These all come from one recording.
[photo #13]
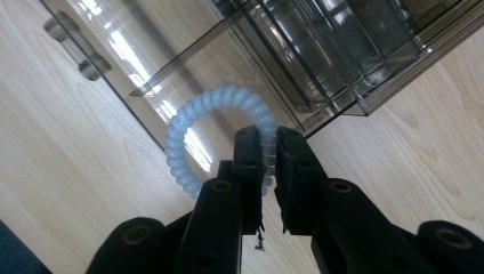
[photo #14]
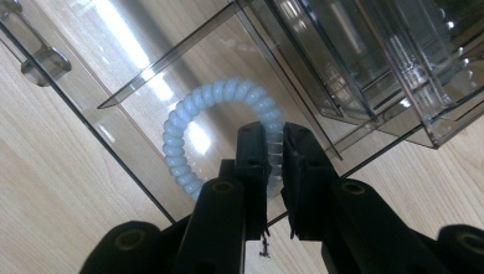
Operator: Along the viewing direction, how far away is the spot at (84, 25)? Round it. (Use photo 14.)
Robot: About 17 centimeters.
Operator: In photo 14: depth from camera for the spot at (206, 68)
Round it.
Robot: About 18 centimeters.
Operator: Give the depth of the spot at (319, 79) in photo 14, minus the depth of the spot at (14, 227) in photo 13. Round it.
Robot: -3 centimeters.
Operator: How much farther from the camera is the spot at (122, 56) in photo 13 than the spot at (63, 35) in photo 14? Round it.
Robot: 4 centimeters.
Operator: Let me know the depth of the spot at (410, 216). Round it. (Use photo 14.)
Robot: About 22 centimeters.
